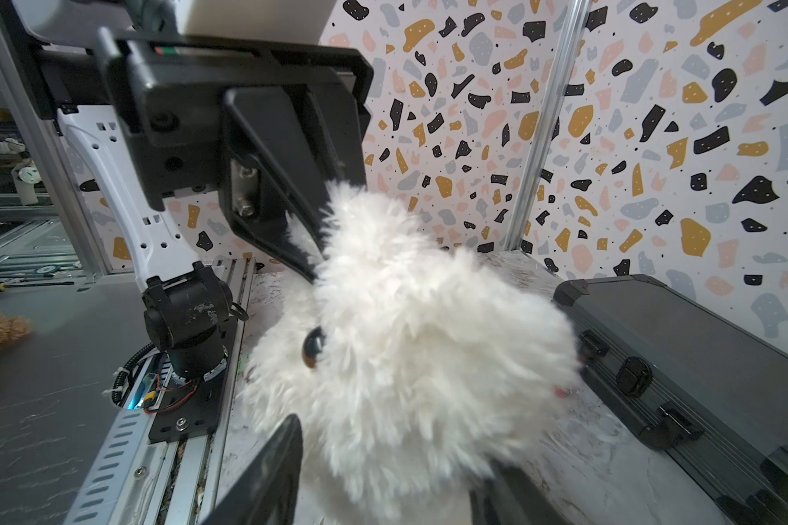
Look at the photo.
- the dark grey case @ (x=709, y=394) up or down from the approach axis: down
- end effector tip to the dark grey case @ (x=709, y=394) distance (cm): 44
